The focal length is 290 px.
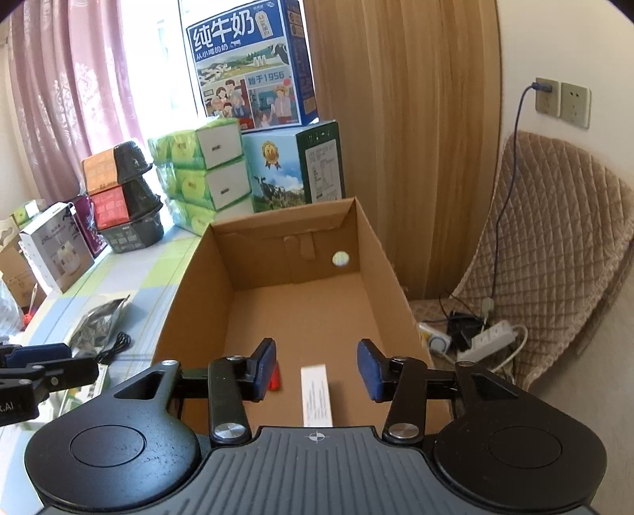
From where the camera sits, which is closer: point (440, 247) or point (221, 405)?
point (221, 405)

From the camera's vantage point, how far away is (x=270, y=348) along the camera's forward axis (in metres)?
0.13

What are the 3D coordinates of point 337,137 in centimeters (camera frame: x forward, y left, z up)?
(55.4, -4.4, 27.7)

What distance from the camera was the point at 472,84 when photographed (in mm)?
562

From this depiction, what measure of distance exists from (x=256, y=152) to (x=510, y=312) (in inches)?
27.38

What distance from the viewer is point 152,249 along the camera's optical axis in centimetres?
64.0

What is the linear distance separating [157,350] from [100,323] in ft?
0.92

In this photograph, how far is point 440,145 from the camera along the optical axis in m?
0.67

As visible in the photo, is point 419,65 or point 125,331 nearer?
point 125,331

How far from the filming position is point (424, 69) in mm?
544

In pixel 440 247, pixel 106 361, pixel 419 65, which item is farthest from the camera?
pixel 440 247

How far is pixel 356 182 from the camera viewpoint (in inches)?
28.20

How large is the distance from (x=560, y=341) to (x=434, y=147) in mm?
548

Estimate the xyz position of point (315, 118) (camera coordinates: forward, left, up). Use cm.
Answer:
(56.3, 0.2, 32.7)

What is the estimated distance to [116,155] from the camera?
1.676 ft

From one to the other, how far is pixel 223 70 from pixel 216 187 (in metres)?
0.25

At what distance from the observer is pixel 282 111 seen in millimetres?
506

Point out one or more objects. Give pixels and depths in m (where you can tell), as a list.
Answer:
- cardboard box (317, 305): 0.431 m
- long white medicine box (316, 395): 0.271 m
- red candy packet (274, 380)
- pink patterned curtain (75, 103)
